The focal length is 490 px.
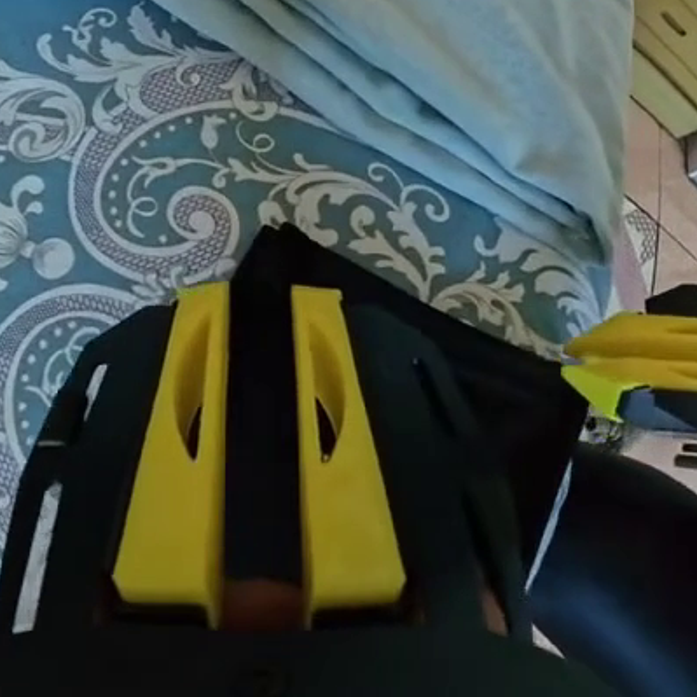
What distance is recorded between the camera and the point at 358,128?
0.296 meters

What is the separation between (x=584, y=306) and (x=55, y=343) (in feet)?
1.188

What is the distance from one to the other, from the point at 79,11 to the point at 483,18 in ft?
0.902

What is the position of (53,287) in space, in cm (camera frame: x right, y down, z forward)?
(-16.2, -3.2, 23.6)

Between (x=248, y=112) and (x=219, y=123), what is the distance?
0.82 inches

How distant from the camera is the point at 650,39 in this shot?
1.268m

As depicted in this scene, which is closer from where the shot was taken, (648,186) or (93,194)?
(93,194)

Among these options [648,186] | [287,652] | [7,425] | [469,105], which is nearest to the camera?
[287,652]

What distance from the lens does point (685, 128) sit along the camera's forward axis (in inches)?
63.02

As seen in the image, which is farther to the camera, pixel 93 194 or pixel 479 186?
pixel 479 186

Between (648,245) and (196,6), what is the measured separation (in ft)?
5.611

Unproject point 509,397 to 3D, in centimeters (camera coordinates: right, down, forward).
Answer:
(10.6, 3.3, 31.8)

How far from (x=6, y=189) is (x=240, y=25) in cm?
17.0

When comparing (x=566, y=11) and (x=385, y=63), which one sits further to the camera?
(x=566, y=11)

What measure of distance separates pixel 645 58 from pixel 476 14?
1617 mm

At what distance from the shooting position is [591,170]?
31.5 centimetres

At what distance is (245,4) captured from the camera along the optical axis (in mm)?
236

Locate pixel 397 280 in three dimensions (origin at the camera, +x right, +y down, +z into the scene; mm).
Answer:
(31, -42, 307)

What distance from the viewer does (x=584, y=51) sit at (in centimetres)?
33.6

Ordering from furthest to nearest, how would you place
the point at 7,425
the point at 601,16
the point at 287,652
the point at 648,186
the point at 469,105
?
the point at 648,186 > the point at 601,16 > the point at 469,105 > the point at 7,425 > the point at 287,652

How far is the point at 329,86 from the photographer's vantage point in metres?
0.279

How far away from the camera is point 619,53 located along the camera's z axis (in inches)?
14.41

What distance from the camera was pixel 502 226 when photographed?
0.338m
